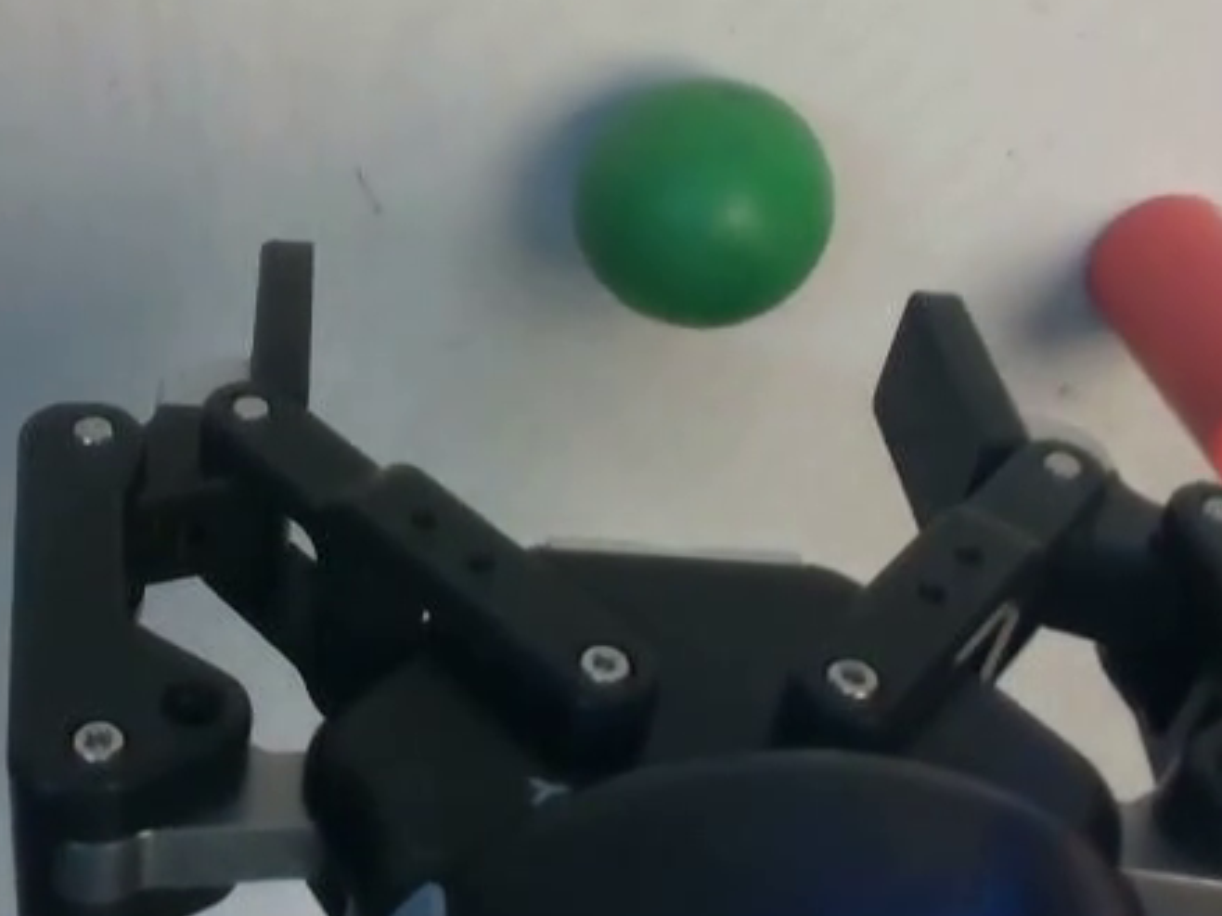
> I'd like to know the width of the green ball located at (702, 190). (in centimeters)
roughly 4.3 cm
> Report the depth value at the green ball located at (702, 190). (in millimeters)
roughly 280 mm
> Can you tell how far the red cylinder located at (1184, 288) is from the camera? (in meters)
roughly 0.309 m
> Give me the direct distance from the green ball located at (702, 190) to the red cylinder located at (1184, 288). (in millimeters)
roughly 97 mm
